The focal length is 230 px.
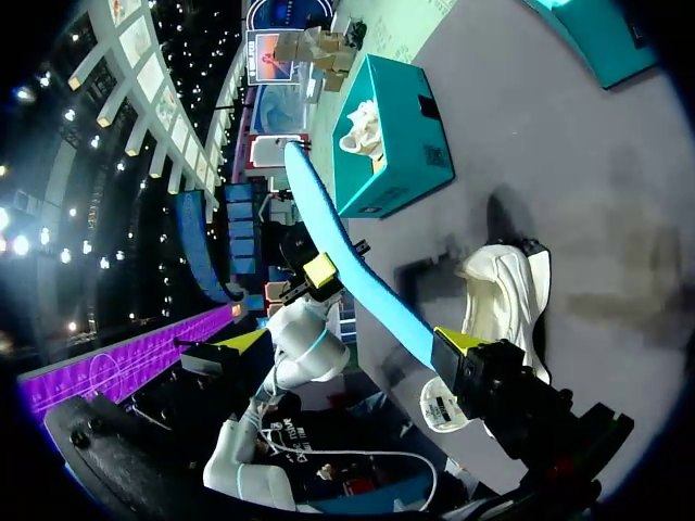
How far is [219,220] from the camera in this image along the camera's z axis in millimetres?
6821

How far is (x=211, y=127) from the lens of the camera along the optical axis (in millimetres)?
6513

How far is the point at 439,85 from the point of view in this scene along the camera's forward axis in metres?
0.36

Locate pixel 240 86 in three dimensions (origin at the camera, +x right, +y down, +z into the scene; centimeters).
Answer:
(-445.2, -649.7, 663.5)

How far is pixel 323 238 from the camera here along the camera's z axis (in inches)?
7.77

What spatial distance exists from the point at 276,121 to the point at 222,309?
22.573 feet

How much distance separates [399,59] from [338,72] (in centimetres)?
212.3

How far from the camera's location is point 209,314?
677.1cm

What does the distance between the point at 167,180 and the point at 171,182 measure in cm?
31.0

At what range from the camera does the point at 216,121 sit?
655.5cm

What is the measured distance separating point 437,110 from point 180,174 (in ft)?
27.54

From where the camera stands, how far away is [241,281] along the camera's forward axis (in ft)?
23.80

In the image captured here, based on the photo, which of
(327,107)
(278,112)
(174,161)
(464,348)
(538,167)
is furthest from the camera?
(278,112)

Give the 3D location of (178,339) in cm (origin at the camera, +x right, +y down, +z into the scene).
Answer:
(-597.2, 307.3, 579.5)

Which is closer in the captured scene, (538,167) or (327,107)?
(538,167)

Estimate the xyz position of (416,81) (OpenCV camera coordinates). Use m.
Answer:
(0.136, -0.358, 0.382)

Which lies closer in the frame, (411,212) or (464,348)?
(464,348)

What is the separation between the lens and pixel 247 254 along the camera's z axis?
7.17 metres

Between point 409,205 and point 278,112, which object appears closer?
point 409,205

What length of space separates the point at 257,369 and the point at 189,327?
28.604ft

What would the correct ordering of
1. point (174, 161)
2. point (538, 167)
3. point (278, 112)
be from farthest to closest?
point (278, 112)
point (174, 161)
point (538, 167)

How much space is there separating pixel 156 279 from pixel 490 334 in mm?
7820

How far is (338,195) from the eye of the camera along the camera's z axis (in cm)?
69.4
